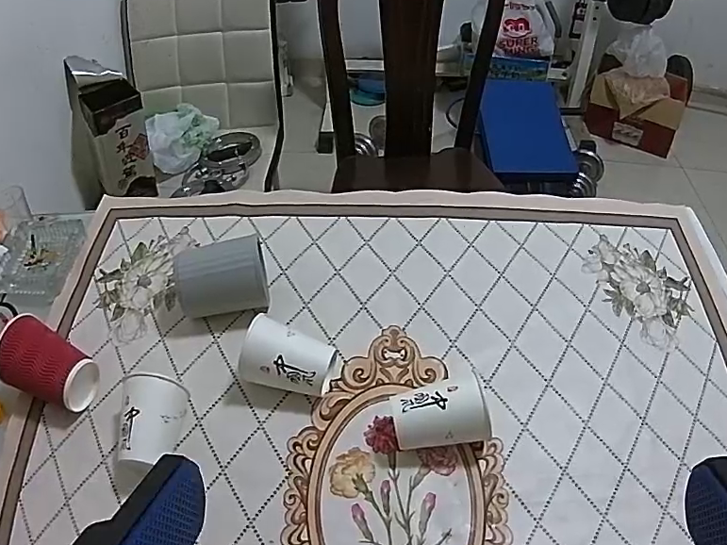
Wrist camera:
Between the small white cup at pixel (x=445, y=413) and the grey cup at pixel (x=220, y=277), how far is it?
The small white cup at pixel (x=445, y=413) lies at a distance from the grey cup at pixel (x=220, y=277) of about 28.6cm.

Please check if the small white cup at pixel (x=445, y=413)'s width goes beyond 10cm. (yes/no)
No.

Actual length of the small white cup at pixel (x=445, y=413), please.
The real-world length of the small white cup at pixel (x=445, y=413) comes to approximately 8.6cm.

